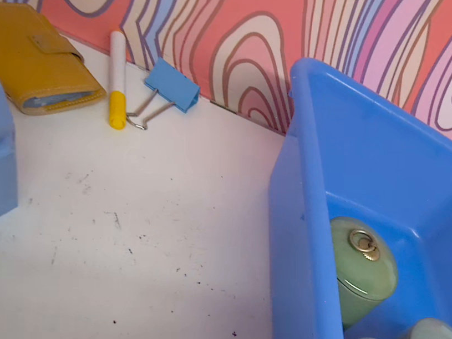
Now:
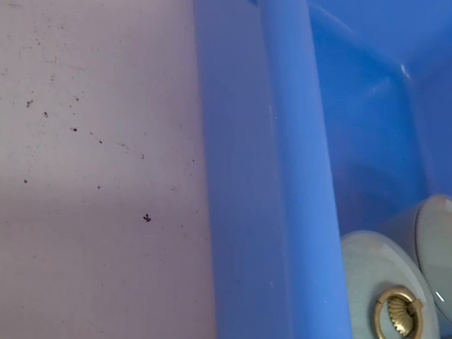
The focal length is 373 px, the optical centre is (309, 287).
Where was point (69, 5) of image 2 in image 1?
[201, 217]
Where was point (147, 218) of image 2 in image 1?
[235, 334]
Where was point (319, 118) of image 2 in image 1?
[334, 275]
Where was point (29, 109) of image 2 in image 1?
[177, 273]
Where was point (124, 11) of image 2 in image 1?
[229, 216]
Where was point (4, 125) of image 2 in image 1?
[164, 282]
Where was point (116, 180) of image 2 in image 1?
[218, 311]
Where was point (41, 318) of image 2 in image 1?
out of view
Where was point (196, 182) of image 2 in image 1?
[264, 312]
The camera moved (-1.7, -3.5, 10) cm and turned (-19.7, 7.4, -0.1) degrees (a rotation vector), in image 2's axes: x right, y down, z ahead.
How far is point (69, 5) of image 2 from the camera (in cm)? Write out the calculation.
Match in image 1: (201, 217)
Lens distortion: small, but non-square pixels can throw off triangulation
Depth ≈ 20.3 cm
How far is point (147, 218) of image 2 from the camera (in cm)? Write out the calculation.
Match in image 1: (235, 334)
Lens distortion: small, but non-square pixels can throw off triangulation
Depth ≈ 20.1 cm
